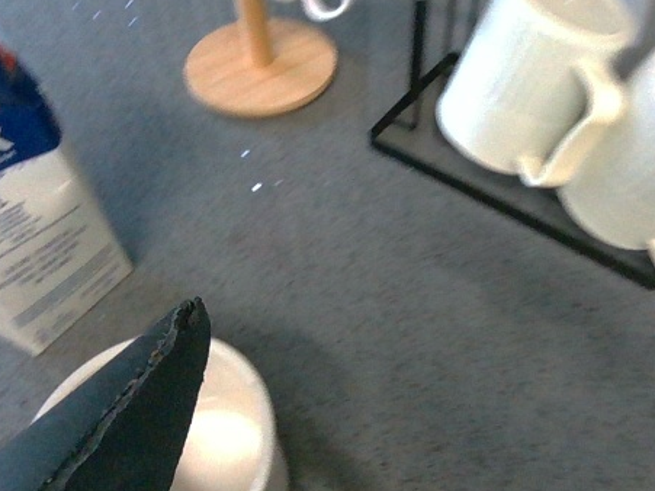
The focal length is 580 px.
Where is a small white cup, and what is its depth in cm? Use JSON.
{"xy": [533, 93], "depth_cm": 30.7}
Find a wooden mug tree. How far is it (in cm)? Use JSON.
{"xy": [259, 66], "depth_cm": 50.1}
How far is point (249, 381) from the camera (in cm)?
23.5
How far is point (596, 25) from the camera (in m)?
0.297
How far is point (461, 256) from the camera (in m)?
0.383
